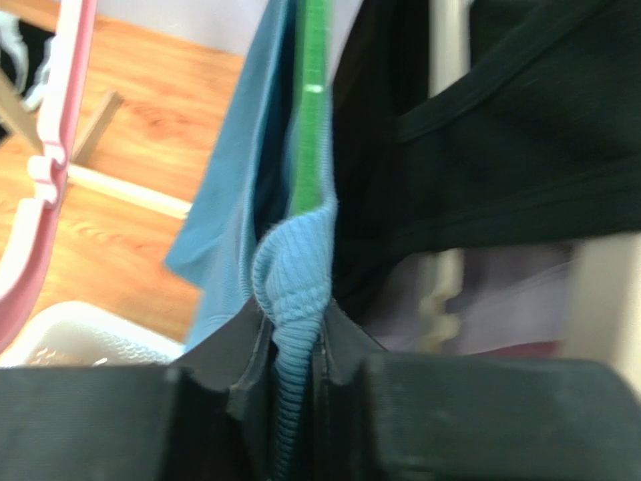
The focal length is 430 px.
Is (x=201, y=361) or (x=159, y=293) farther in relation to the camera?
(x=159, y=293)

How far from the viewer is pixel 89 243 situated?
51.1 cm

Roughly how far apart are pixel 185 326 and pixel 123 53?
41.5 centimetres

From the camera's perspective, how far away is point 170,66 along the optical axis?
0.619 m

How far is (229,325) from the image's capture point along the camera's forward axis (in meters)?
0.100

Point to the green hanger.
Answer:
(308, 111)

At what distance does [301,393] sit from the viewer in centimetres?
9.2

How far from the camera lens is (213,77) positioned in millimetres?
625

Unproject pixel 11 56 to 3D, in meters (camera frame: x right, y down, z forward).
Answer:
(-0.406, -0.242, 0.531)

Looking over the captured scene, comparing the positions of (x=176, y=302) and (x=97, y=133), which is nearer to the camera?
(x=176, y=302)

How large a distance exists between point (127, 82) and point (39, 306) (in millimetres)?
330

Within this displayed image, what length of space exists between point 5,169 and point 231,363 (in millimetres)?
602

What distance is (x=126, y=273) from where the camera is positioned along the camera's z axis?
0.508 m

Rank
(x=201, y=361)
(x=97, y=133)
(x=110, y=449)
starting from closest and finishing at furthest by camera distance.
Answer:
(x=110, y=449) < (x=201, y=361) < (x=97, y=133)

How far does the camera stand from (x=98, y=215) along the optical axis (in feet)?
1.723

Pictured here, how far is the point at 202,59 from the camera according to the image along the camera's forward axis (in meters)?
0.633

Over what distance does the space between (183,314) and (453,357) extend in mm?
506

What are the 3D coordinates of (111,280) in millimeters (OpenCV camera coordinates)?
(-253, 49, 502)
